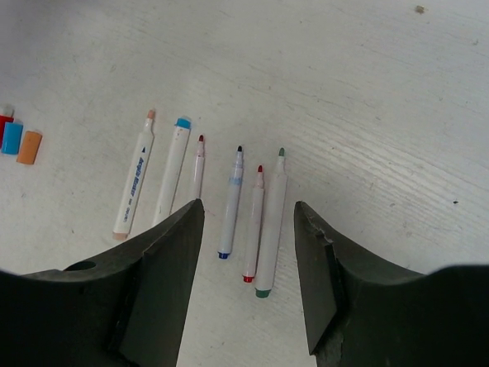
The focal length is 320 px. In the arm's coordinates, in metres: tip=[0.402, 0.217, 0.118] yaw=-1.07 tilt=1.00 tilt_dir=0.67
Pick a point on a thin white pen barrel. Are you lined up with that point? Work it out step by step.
Thin white pen barrel: at (254, 226)
Going straight down, the gripper lands at: (286, 207)
Offset right in the image ≈ -0.024 m
Offset up in the image ≈ -0.014 m
Image right, in the arm's axes = (cos(yaw), sin(yaw)) = (cos(-1.07), sin(-1.07)) = (0.480, -0.877)
Image up, in the arm's axes = (-sin(yaw), cos(yaw)) = (0.877, 0.480)
Move = offset right × image right + offset up × image up = -0.024 × (0.480, -0.877) + (-0.014) × (0.877, 0.480) = (-0.024, 0.014) m
Target = tip + move = (0.402, 0.217) + (-0.024, 0.014) = (0.378, 0.231) m
Distance to move = √((-0.024)² + 0.014²) = 0.028 m
Lined up (within 0.02 m)? 0.028 ≥ 0.02, so no
